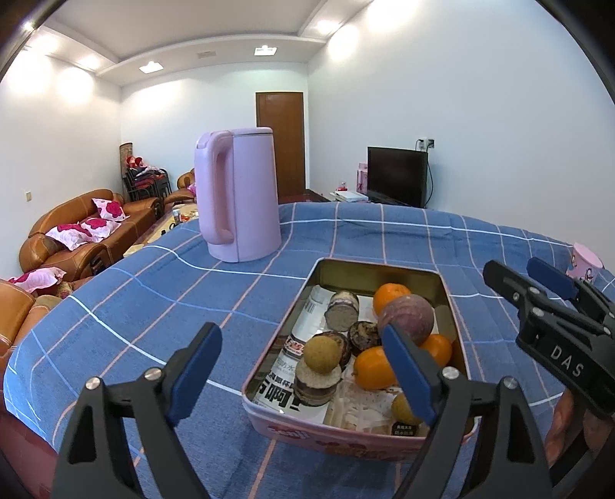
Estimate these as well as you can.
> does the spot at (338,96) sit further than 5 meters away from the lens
no
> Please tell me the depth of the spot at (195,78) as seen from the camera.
2.87 meters
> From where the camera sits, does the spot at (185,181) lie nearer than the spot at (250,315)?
no
